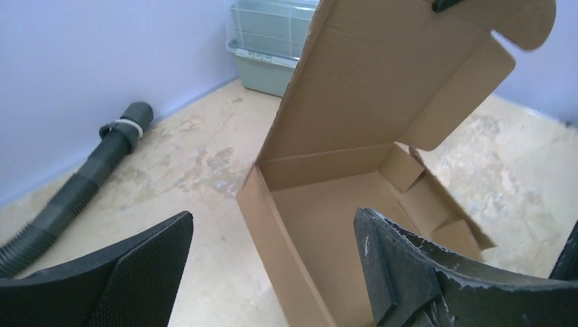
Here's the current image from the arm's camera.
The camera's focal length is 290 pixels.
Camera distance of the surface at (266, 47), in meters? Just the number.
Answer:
0.575
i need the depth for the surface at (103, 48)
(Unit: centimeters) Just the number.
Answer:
53.1
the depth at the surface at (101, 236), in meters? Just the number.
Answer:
0.470
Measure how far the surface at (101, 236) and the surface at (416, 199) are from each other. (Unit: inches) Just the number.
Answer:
19.7
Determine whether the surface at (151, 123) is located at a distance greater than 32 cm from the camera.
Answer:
Yes.
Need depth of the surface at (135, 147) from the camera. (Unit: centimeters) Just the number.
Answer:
58.3
